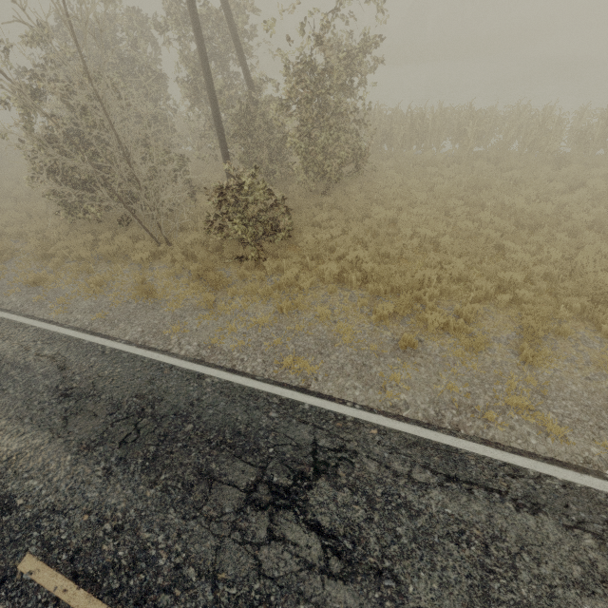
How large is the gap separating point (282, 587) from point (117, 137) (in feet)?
34.8

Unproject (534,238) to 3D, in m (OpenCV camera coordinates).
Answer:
(6.60, -1.86, 8.71)

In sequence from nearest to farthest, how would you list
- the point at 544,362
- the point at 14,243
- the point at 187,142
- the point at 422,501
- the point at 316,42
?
the point at 422,501 → the point at 544,362 → the point at 316,42 → the point at 14,243 → the point at 187,142

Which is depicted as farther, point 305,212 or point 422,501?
point 305,212

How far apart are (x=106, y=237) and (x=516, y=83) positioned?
30.8 metres

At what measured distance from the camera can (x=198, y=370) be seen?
21.8 feet

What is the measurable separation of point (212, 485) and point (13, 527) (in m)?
3.07

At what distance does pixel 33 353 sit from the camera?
24.5 ft

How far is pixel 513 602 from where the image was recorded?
3588 millimetres

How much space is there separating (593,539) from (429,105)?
25573mm

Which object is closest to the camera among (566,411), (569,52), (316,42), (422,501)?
(422,501)

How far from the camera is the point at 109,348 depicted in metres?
7.38

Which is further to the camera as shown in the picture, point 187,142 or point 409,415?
point 187,142

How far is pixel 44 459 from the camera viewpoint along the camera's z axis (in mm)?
5434

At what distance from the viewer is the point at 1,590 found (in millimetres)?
4156

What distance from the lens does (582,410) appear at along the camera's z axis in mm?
5312

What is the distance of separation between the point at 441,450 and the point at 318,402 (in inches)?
86.1

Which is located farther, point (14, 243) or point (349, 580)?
point (14, 243)

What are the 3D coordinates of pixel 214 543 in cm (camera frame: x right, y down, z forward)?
(-127, 338, 429)

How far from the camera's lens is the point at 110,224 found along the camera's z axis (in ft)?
39.6

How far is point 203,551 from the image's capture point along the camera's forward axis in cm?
423

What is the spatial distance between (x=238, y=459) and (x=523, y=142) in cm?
1594

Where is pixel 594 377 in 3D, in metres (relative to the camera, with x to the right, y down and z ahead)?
(5.46, 1.39, 5.72)
